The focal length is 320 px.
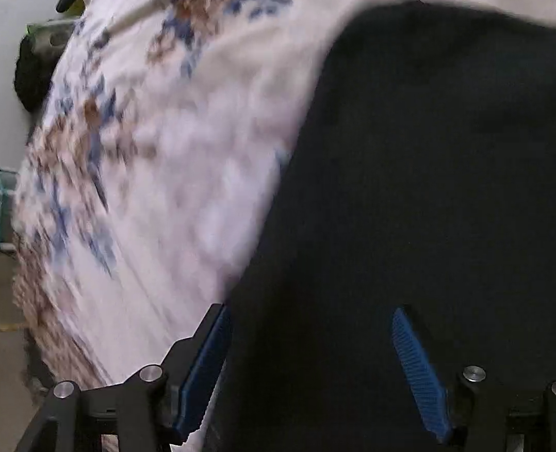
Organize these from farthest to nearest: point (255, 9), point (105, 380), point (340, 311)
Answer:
1. point (105, 380)
2. point (255, 9)
3. point (340, 311)

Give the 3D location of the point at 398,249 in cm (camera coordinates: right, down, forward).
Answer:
(7.8, 1.5, 20.0)

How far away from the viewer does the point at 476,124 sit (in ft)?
0.594

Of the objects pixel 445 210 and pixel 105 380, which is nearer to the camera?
pixel 445 210

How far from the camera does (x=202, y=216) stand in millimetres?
291

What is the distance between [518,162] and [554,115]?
50 mm

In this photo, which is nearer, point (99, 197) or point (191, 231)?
point (191, 231)

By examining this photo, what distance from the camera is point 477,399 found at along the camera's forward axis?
60mm

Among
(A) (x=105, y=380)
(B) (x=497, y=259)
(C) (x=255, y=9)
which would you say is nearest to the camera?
(B) (x=497, y=259)

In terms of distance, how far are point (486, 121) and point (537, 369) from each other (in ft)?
0.562

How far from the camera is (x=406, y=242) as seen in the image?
0.648 ft

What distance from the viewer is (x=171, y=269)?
0.308 meters

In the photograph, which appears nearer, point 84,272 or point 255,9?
point 255,9

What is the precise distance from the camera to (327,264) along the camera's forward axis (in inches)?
8.85

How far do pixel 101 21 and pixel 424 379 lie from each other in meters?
0.705

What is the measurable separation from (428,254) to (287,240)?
105 millimetres

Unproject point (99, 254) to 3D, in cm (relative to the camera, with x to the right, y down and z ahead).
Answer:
(-23.9, 3.6, 38.1)

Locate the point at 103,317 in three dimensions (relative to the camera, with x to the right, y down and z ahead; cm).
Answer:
(-23.8, 12.0, 37.7)

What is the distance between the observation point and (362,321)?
8.11 inches

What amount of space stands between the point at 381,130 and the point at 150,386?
0.685 feet

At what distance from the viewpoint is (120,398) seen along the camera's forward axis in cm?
6.8

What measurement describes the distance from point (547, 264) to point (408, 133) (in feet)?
0.428

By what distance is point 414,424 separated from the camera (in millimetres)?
175
